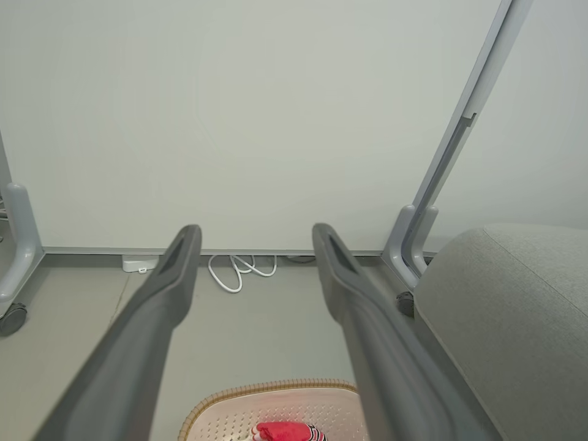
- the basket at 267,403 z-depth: 17.1 inches
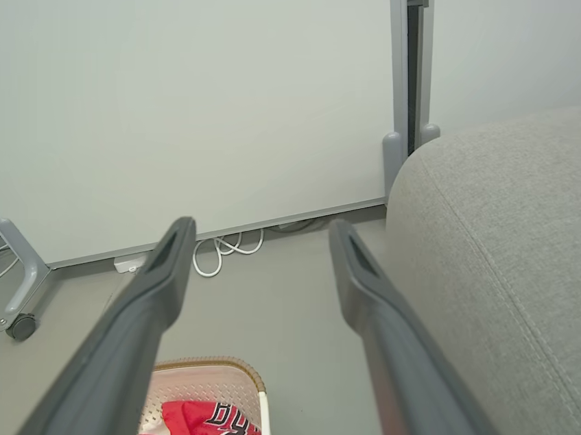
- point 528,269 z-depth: 10.3 inches
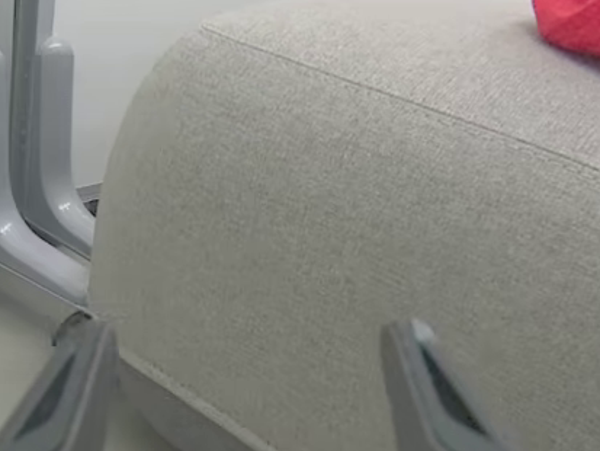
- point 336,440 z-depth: 14.9 inches
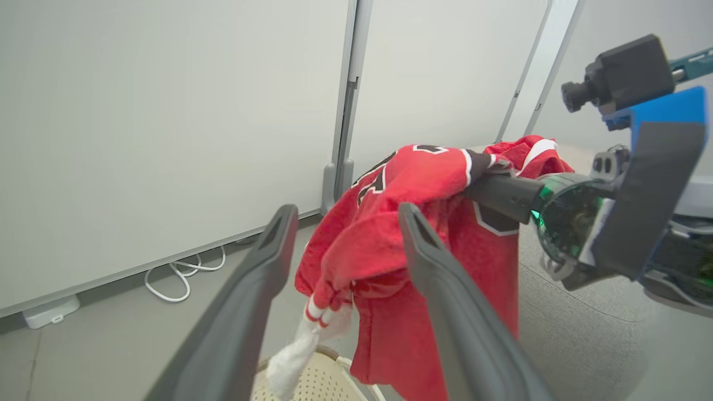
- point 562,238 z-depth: 4.9 inches
